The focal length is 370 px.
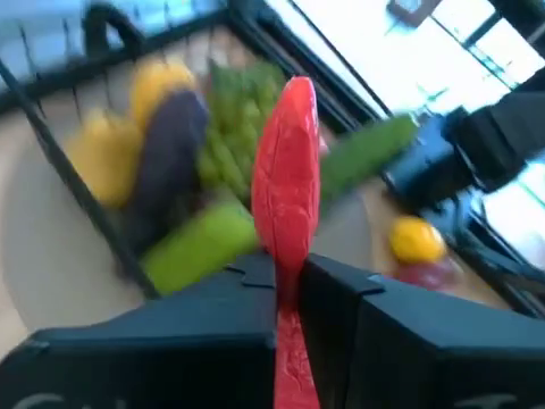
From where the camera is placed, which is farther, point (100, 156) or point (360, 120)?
point (360, 120)

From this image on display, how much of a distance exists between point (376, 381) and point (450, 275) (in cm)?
43.0

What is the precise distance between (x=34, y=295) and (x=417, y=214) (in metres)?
0.447

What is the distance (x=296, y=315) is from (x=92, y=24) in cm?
43.1

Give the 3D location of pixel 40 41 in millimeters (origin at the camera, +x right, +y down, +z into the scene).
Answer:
(-252, -177, 387)

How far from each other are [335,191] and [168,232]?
0.504 feet

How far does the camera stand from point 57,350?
3.8 cm

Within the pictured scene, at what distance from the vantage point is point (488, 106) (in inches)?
16.21

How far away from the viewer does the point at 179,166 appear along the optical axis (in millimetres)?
272

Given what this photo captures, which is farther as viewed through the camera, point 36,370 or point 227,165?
point 227,165

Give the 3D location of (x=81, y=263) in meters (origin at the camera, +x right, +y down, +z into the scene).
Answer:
(-0.163, 0.050, 0.305)

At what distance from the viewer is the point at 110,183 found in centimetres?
29.4

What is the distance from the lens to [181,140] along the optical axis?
267mm

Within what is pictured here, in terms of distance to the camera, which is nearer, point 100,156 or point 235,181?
point 100,156

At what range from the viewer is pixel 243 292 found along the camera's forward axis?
67mm

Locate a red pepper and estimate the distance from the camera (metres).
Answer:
[286,181], 0.104 metres

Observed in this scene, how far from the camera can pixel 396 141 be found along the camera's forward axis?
1.128ft

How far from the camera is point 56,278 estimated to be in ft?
0.957
